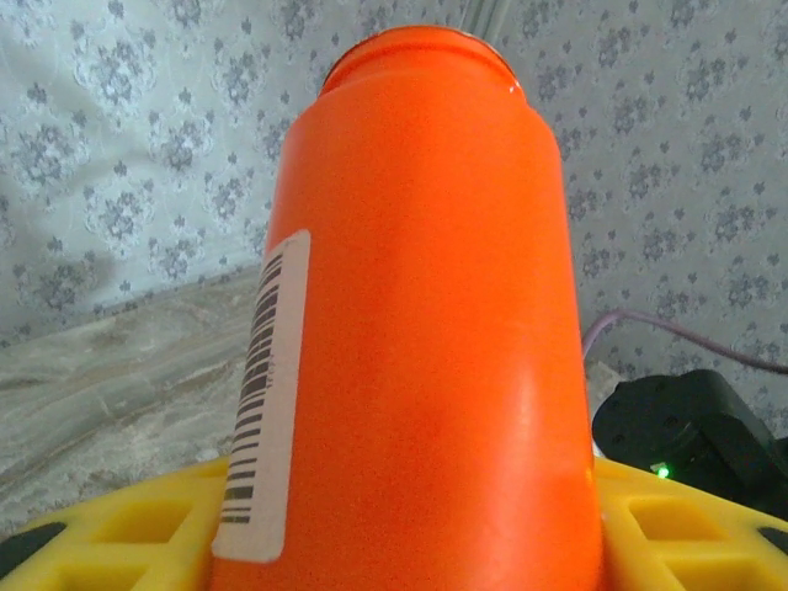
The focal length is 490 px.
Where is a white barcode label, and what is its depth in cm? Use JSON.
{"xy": [250, 536], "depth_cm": 5.4}
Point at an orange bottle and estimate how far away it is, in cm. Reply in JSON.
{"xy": [411, 443], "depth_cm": 5.2}
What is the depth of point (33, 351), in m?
0.42
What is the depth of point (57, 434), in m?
0.37
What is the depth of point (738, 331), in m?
0.61
